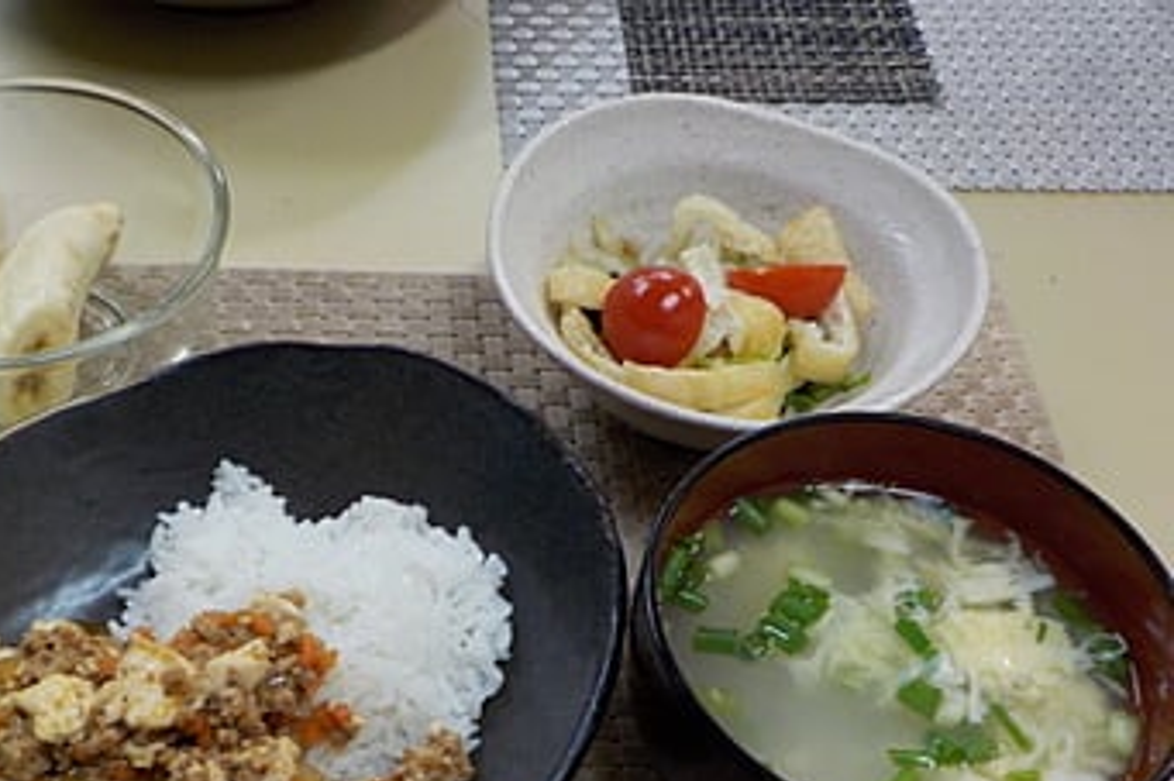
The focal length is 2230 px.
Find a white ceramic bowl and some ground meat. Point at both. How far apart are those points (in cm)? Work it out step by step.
White ceramic bowl: pixel (762, 190), depth ≈ 57.5 cm
Ground meat: pixel (166, 775), depth ≈ 45.1 cm
Offset across the image ≈ 20.2 cm
Depth offset = 57.5 - 45.1 = 12.4 cm
Total distance = √(offset across the image² + depth offset²) = √(20.2² + 12.4²) = 23.7 cm
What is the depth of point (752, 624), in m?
0.482
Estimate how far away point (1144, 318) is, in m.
0.591
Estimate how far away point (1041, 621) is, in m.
0.474
